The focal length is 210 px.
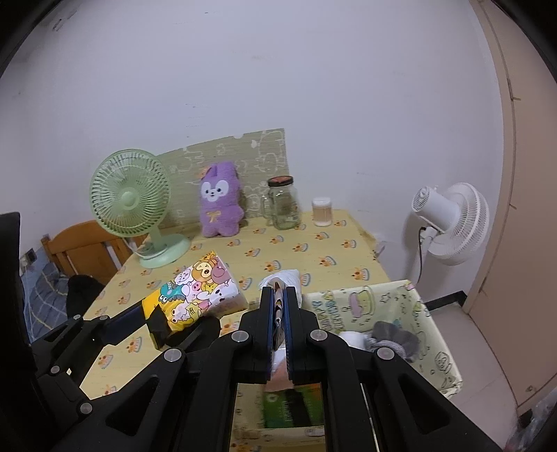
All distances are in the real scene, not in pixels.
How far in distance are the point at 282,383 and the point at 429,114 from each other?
0.87 metres

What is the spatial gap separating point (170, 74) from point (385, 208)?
34.84 inches

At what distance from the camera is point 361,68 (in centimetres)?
47.6

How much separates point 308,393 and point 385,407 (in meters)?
0.17

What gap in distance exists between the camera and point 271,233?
0.61 meters

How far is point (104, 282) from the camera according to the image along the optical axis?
844mm

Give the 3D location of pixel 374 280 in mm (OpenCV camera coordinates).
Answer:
(186, 79, 376)

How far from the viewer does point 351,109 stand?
551mm

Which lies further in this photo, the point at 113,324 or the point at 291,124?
the point at 291,124

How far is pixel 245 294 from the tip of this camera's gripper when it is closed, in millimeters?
285

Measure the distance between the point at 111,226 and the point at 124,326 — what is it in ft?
1.41

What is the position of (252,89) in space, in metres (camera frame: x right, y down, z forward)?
(-0.073, -0.451, 0.528)

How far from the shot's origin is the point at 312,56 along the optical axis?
1.536 feet

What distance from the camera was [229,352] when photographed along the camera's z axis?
0.220 ft

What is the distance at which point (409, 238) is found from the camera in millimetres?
768

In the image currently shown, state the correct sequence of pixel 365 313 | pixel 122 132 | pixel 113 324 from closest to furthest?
pixel 113 324, pixel 365 313, pixel 122 132

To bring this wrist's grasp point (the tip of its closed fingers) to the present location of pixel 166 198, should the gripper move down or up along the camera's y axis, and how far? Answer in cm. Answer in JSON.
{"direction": "up", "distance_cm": 13.8}

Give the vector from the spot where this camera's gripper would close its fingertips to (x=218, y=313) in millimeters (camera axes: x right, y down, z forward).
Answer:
(-38, 11, -1)

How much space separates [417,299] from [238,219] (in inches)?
20.61

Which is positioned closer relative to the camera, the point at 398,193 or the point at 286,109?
the point at 286,109

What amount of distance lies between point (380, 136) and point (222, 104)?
0.51 meters

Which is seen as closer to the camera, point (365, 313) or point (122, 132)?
point (365, 313)

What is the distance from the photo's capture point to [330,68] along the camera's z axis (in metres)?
0.49

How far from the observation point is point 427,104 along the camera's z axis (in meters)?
0.51

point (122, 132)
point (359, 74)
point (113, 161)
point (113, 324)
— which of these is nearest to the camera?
point (113, 324)

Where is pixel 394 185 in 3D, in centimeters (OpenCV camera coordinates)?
(41.6, -19.3, 66.3)

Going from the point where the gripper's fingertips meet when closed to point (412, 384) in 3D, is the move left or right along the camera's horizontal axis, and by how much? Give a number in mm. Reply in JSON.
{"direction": "right", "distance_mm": 43}
